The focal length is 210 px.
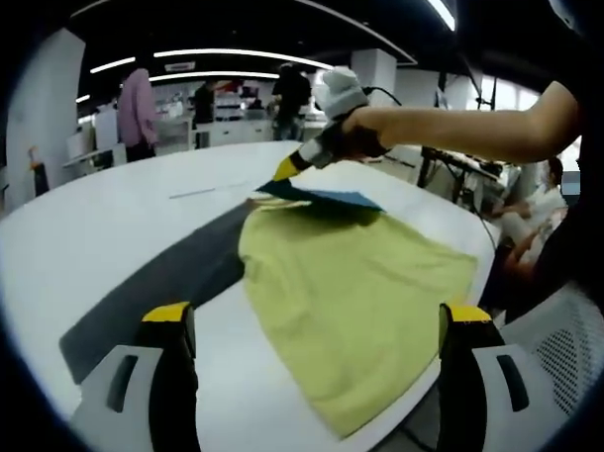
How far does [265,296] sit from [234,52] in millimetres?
5765

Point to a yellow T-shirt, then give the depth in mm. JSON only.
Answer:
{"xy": [352, 287], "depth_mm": 262}

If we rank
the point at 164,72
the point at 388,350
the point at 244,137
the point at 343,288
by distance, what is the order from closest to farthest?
the point at 388,350
the point at 343,288
the point at 244,137
the point at 164,72

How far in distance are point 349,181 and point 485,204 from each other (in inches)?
68.55

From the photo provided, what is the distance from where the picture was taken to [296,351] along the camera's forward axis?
7.07 inches

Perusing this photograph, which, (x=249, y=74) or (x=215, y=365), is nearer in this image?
(x=215, y=365)

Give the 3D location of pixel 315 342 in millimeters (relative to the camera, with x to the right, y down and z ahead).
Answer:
(12, 118, 189)

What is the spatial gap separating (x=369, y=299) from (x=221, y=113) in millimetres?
6237

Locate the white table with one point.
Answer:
(79, 223)

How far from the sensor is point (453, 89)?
118.35 inches

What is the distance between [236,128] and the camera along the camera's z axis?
2.217m

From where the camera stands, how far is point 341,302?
0.239m

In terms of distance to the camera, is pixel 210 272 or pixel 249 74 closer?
pixel 210 272

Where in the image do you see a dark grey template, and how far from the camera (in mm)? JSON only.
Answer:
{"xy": [153, 282], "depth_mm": 228}

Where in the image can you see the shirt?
[324, 195]

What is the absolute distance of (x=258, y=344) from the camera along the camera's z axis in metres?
0.185

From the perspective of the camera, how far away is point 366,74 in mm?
3528

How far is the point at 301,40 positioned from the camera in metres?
3.435

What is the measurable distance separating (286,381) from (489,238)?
0.555m

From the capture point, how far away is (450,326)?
6.9cm

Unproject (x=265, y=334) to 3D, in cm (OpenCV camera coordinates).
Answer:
(-3.9, 11.3, 19.6)

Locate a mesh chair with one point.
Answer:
(564, 351)
